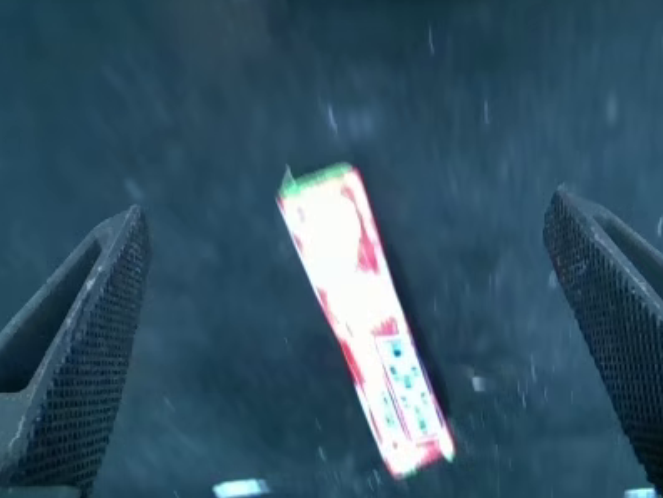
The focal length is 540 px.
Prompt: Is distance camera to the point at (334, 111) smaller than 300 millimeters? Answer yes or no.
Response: Yes

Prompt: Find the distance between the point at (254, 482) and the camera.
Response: Roughly 224 millimeters

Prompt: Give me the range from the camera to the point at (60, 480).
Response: Roughly 76 millimeters

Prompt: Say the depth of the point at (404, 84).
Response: Roughly 200 millimeters

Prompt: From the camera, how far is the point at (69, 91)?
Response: Roughly 168 millimeters

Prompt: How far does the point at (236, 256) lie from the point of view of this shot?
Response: Roughly 198 millimeters

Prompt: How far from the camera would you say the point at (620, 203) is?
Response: Roughly 243 millimeters

